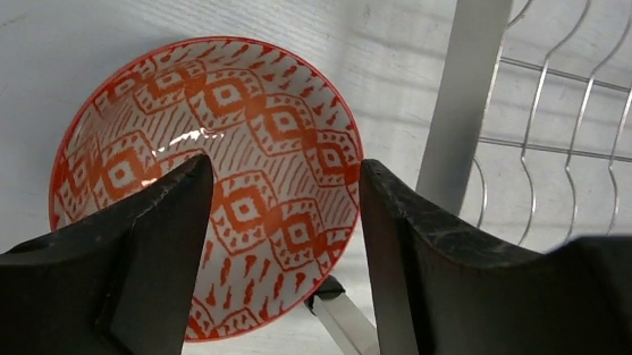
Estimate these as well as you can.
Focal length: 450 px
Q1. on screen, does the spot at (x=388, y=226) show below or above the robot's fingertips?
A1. below

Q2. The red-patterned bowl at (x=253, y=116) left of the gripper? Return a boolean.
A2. true

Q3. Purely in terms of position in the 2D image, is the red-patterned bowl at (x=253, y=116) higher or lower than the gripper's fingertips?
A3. higher

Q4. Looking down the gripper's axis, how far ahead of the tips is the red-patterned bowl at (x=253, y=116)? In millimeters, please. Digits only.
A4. 42

